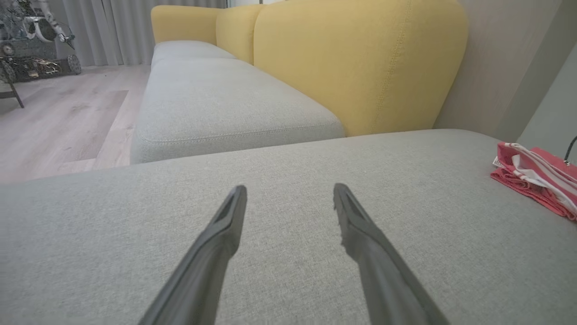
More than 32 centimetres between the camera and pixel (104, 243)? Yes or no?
no
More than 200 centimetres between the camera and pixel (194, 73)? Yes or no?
no
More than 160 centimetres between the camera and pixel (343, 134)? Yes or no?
no
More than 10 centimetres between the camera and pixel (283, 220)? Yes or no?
yes
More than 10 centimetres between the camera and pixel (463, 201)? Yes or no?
yes
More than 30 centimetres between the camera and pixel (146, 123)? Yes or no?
yes
